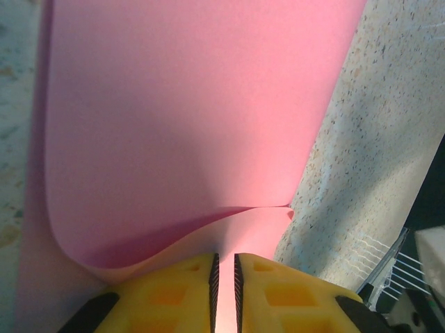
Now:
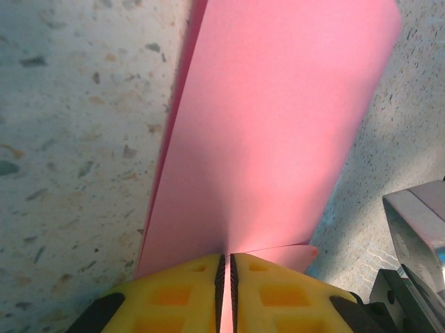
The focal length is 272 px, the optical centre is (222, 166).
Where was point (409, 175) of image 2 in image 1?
[399, 151]
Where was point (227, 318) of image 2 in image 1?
hidden
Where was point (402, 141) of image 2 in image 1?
[394, 109]
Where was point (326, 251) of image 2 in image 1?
[311, 226]
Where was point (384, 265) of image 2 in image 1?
[370, 251]
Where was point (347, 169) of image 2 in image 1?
[334, 129]
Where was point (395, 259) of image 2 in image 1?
[384, 242]
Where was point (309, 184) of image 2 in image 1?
[288, 139]
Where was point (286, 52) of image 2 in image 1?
out of view
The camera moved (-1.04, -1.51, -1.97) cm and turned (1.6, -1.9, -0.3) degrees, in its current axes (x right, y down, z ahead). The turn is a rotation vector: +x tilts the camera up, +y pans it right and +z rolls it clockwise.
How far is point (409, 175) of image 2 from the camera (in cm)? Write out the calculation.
Same point in image 1: (399, 151)
Lens distortion: small
With the camera's turn undone = (399, 151) rotated by (-1.6, 1.9, 0.3) degrees = (412, 159)
Disparity in y = 159 - 175 = -16 px
Pixels from centre = 159 - 166 = -7 px
Depth = (focal length · move down - pixels from centre · move ahead) / disparity = (272 · (-1.51) - (-7) · (-1.97)) / (-16) = (-410.72 - 13.79) / (-16) = -424.51 / (-16) = 26.5 cm
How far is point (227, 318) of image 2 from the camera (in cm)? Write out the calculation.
Same point in image 1: hidden, so can't triangulate
Depth ≈ 11.4 cm
